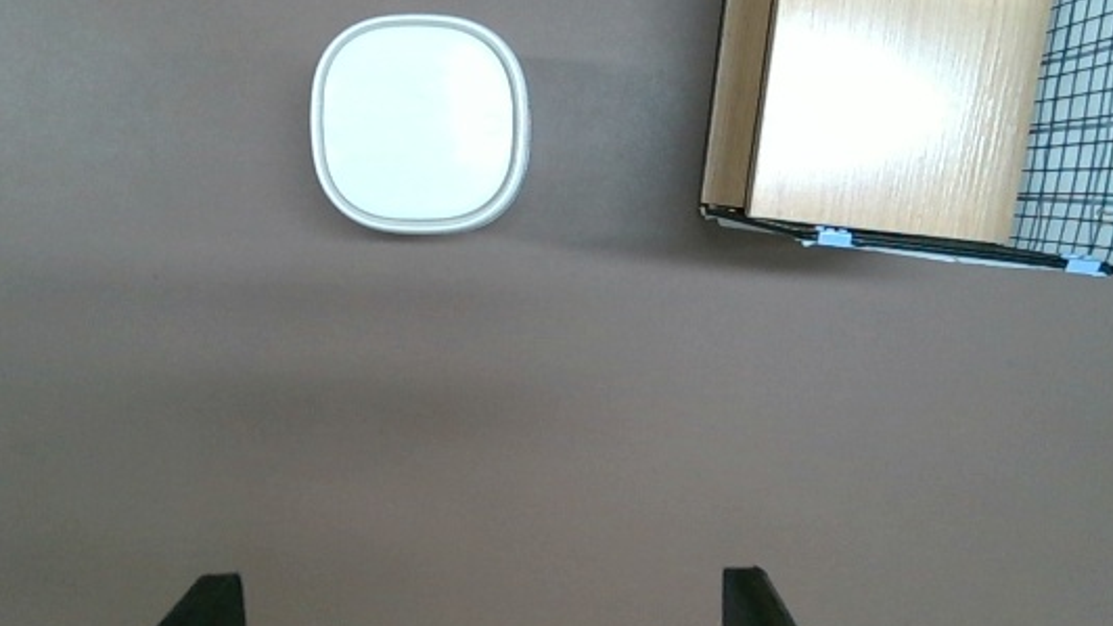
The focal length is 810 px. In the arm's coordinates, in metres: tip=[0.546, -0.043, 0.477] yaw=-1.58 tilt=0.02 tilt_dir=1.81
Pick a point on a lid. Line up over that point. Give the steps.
Lid: at (419, 97)
Going straight down, the gripper lands at: (545, 272)
Offset right in the image: about -0.070 m
Offset up in the image: about 0.122 m
Image right, in the arm's axes = (cos(yaw), sin(yaw)) = (cos(-1.58), sin(-1.58)) = (-0.009, -1.000)
Image up, in the arm's axes = (-sin(yaw), cos(yaw)) = (1.000, -0.009)
Move = offset right * image right + offset up * image up = -0.070 * (-0.009, -1.000) + 0.122 * (1.000, -0.009) = (0.123, 0.069) m
Target = tip + move = (0.546, -0.043) + (0.123, 0.069) = (0.669, 0.026) m
Length of the move = sqrt(0.123^2 + 0.069^2) = 0.141 m
Lined up to begin with (within 0.02 m)? 0.141 >= 0.02, so no
